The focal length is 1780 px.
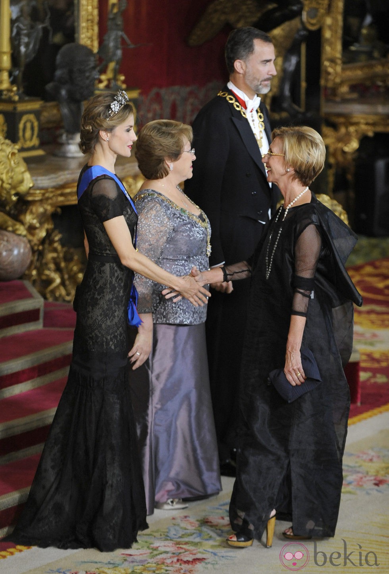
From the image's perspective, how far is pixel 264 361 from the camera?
7.21 meters

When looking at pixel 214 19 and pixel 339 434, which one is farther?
pixel 214 19

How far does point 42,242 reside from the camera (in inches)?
527

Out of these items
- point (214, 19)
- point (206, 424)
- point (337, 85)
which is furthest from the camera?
point (337, 85)

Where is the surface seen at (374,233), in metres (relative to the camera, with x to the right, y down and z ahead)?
(2.14, -0.64, 21.23)

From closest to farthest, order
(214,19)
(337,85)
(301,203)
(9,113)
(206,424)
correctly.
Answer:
1. (301,203)
2. (206,424)
3. (9,113)
4. (214,19)
5. (337,85)

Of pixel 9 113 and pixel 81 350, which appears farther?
pixel 9 113

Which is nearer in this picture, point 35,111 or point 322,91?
point 35,111

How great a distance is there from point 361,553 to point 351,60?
14.5 meters

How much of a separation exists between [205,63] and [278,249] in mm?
11369

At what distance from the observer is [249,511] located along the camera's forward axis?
23.6 feet

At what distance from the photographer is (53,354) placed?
32.4 feet

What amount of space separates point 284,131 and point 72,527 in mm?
1841

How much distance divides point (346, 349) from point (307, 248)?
0.74 meters

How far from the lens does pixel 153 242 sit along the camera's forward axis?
24.8ft

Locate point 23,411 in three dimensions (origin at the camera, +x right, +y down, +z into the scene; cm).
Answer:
(-85, 62, 888)

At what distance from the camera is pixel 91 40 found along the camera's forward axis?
1462 centimetres

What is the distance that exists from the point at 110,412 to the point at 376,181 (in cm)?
1428

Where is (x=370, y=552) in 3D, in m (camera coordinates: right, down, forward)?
(0.73, 1.10, 7.37)

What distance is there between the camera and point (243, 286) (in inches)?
352

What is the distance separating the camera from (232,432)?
355 inches

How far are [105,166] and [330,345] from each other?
116cm

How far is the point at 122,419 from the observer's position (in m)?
7.21
